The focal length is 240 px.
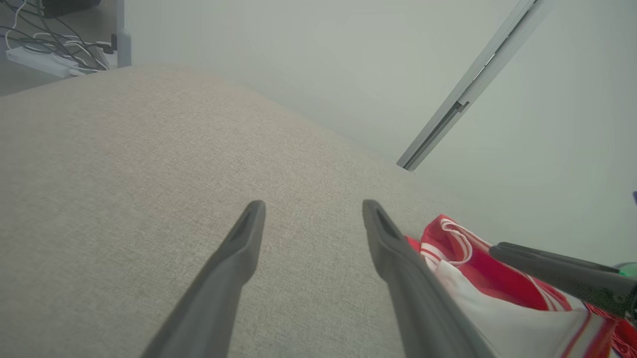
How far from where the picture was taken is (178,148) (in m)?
0.262

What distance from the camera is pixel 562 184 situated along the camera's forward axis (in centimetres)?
71.6

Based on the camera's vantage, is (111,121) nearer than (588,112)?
Yes

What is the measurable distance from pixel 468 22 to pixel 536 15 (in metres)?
0.151

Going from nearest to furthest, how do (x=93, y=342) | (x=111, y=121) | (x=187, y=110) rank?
(x=93, y=342), (x=111, y=121), (x=187, y=110)

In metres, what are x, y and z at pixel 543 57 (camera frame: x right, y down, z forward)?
(0.557, -0.281, 0.572)

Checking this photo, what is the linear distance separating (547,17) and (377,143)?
49.5cm

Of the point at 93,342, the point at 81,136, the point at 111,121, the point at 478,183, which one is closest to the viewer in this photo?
the point at 93,342

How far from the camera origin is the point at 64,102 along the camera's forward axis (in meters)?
0.253

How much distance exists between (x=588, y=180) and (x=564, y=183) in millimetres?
66

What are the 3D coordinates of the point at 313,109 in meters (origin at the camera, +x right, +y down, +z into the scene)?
(-0.007, -0.190, 0.744)

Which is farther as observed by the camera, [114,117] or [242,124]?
[242,124]

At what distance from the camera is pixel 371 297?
21.8cm

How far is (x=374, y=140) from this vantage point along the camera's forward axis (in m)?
0.764

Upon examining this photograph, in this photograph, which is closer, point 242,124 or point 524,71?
point 242,124

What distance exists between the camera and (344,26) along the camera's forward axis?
0.612 metres

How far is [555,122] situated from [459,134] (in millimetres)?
244

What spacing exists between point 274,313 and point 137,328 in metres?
0.086

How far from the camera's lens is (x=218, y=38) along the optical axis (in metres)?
0.681

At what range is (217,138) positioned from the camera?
30.1 centimetres

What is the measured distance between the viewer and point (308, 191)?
0.290 m

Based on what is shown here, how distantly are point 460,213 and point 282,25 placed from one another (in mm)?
607

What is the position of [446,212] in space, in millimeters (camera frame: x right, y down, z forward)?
(210, 65, 394)
